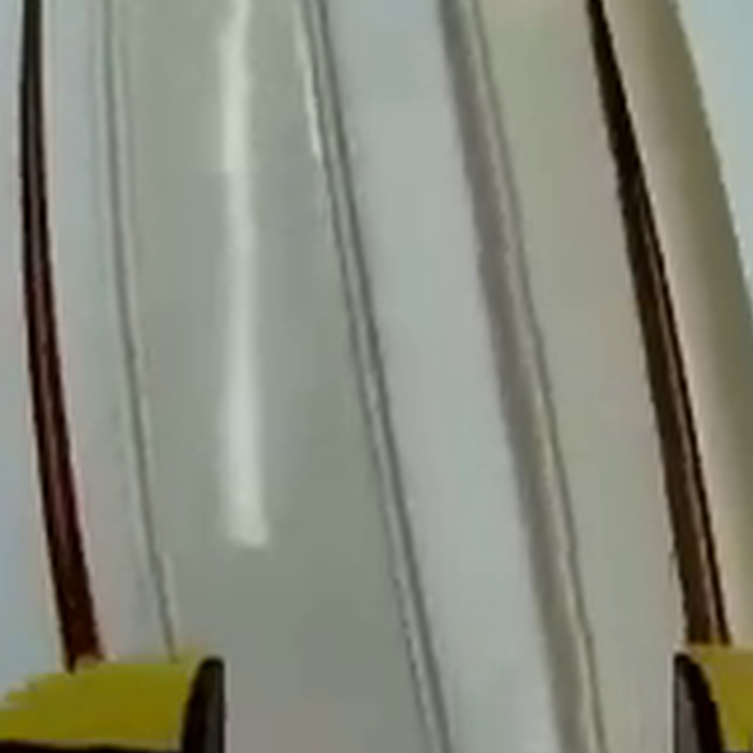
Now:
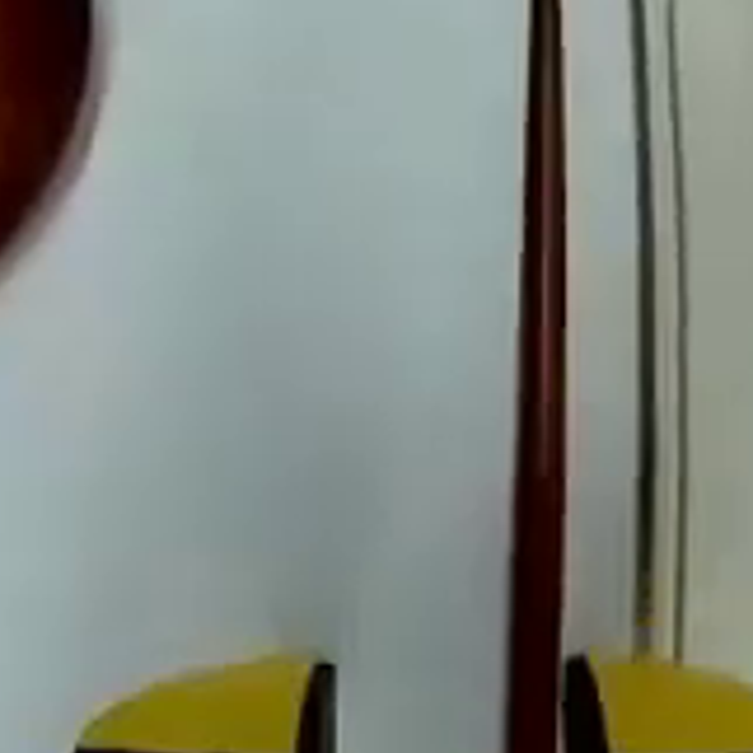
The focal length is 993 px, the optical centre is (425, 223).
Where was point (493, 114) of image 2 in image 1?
out of view
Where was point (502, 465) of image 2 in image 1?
[17, 325]
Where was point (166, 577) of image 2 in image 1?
out of view
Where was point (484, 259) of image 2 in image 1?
out of view
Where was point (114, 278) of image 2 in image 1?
out of view
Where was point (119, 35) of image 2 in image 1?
out of view
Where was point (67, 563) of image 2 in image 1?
out of view
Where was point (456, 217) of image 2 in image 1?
out of view
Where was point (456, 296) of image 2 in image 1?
out of view
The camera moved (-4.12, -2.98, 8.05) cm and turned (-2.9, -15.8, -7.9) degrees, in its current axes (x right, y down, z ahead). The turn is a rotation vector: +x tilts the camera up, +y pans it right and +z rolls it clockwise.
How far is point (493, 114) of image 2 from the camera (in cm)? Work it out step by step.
In image 1: out of view, so can't triangulate
Depth ≈ 14.5 cm
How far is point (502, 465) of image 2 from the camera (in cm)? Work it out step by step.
In image 1: (17, 325)
Lens distortion: too large to triangulate
Depth ≈ 13.1 cm
